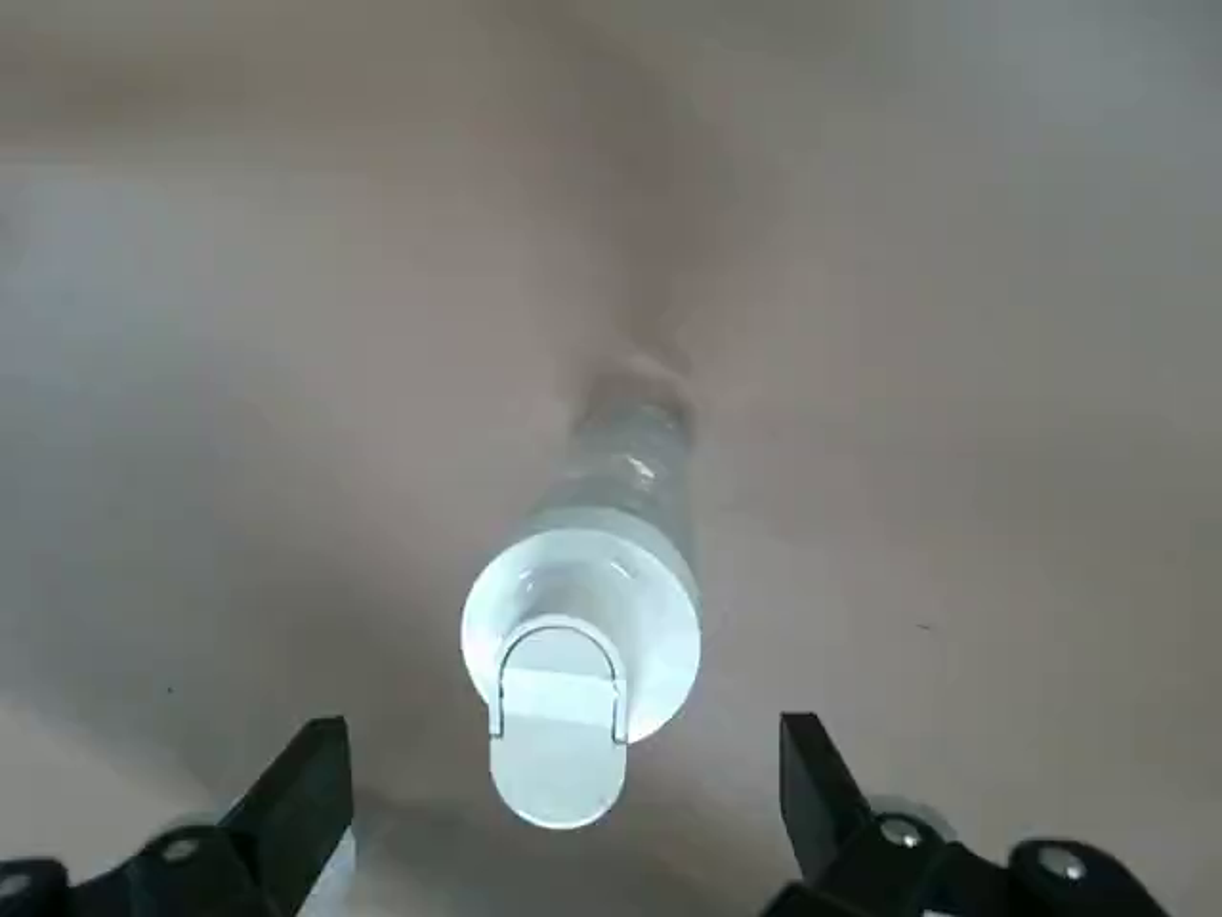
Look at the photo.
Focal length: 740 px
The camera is 15in above the table.
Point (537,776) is 10in above the table.
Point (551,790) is 10in above the table.
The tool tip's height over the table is 10in.
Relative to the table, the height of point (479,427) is 0in.
